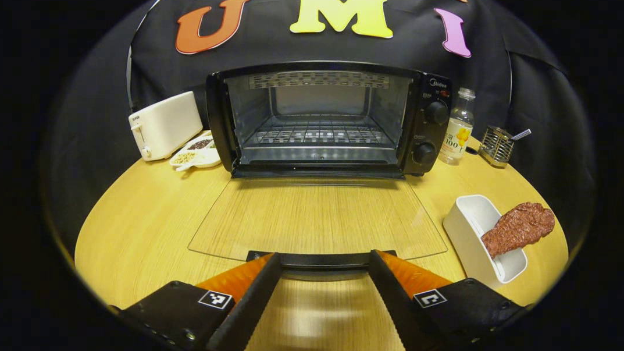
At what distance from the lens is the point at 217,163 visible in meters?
0.33

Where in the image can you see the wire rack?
(318, 135)

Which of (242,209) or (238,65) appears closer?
(242,209)

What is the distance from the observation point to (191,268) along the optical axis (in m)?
0.15

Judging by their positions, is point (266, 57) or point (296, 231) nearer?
point (296, 231)

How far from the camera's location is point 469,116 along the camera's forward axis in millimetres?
237

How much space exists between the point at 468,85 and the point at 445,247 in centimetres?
70.9

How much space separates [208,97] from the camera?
190 millimetres

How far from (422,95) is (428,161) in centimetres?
10.5

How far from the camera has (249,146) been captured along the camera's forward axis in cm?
26.9

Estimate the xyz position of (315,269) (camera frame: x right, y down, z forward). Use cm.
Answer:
(0.2, 9.3, 14.4)

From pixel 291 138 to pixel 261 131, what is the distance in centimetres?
6.3

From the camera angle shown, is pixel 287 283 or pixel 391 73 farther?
pixel 391 73

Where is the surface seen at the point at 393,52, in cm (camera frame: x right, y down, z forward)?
(24.1, -43.7, 41.1)

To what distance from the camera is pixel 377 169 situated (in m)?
0.26

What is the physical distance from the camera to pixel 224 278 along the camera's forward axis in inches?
3.57

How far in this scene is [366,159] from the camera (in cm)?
25.9

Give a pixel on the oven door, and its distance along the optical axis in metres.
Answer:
[317, 217], 0.214 metres

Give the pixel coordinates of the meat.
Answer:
(517, 227)

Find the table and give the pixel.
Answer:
[142,219]

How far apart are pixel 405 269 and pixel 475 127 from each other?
2.577 feet
